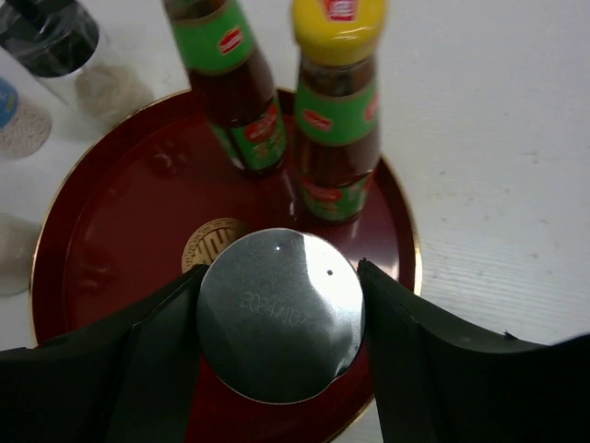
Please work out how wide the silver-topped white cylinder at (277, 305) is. 5.2 cm
